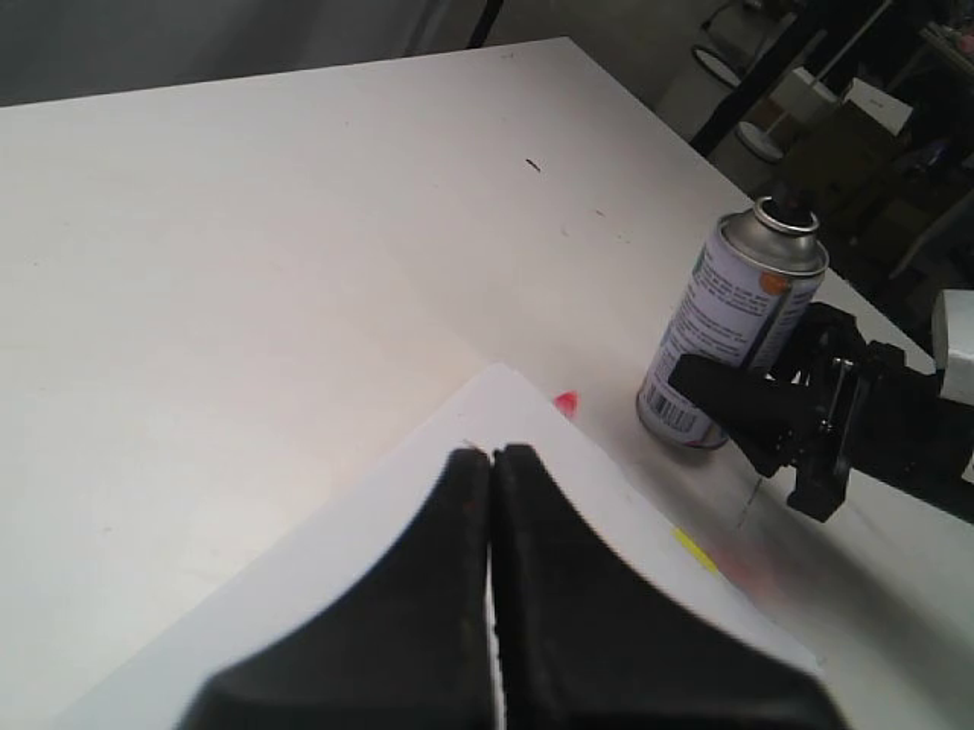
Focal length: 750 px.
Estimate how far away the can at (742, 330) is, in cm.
36.5
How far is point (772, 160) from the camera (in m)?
3.555
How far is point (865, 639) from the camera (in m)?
0.431
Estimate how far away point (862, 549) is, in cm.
48.7
